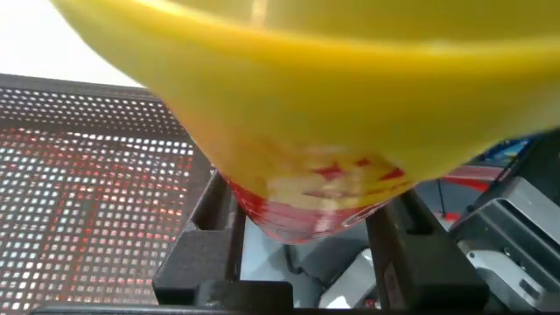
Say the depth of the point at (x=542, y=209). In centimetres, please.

Its depth is about 42.8 centimetres.

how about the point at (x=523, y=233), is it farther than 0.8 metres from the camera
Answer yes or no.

no

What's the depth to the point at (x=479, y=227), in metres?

It's roughly 0.466 metres from the lens.

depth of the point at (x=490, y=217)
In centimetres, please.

The camera is 45.6 centimetres from the point at (x=490, y=217).

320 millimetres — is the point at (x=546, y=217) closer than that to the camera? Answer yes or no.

no

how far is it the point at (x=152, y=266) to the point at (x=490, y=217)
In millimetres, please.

My estimate is 511 millimetres.

